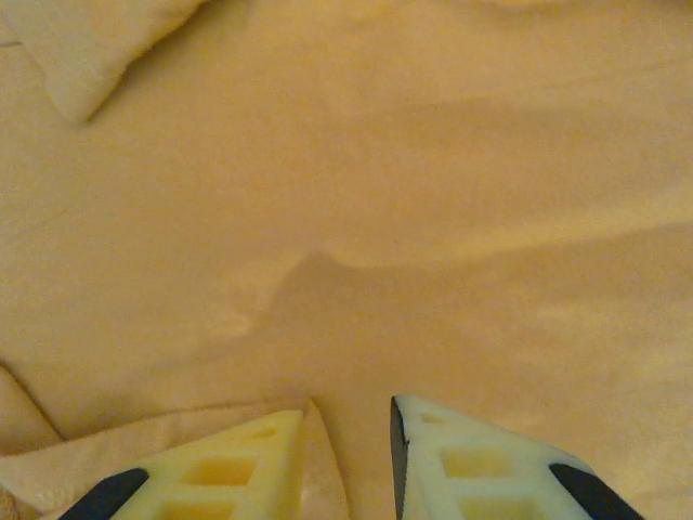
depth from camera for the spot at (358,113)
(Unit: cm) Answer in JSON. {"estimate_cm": 14.0}
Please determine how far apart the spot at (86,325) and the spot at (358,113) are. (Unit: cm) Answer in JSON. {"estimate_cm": 12.5}
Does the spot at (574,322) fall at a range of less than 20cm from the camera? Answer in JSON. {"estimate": true}
